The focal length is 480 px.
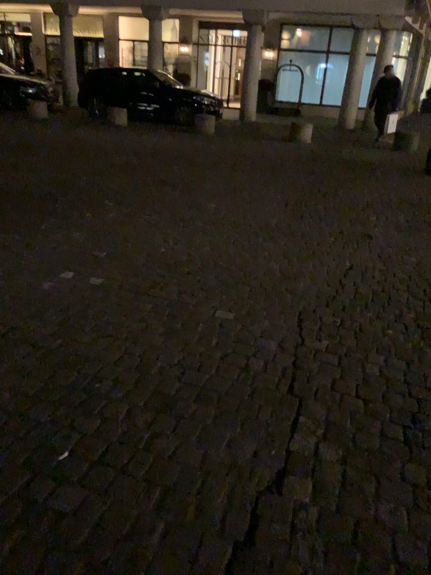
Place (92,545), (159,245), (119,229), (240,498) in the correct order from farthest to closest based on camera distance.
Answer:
(119,229) > (159,245) > (240,498) > (92,545)

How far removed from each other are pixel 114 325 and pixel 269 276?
47.6 inches

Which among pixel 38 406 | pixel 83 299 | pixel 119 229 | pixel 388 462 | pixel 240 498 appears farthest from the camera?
pixel 119 229

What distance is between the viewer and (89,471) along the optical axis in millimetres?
1551

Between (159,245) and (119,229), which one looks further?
(119,229)

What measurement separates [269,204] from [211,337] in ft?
9.33

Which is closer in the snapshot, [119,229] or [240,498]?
[240,498]

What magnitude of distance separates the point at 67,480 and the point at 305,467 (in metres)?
0.79

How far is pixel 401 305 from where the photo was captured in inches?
116

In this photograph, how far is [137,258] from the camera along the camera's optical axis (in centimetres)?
336

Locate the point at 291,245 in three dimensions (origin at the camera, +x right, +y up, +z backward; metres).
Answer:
(0.63, 0.30, -3.89)

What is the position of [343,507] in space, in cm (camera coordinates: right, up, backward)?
(40, -71, -150)

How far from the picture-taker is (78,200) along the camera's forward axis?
15.2 feet

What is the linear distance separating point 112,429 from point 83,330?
757 mm

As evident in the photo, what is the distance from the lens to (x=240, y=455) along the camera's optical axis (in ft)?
5.48

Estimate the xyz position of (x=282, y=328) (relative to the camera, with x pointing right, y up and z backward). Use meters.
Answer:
(0.37, -0.25, -2.56)

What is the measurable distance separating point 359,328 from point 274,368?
2.29ft

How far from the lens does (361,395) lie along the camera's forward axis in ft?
6.74

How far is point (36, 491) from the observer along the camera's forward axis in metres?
1.46

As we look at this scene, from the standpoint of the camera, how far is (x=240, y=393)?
2.01 metres

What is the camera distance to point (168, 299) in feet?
9.16

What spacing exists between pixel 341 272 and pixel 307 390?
1.55 metres
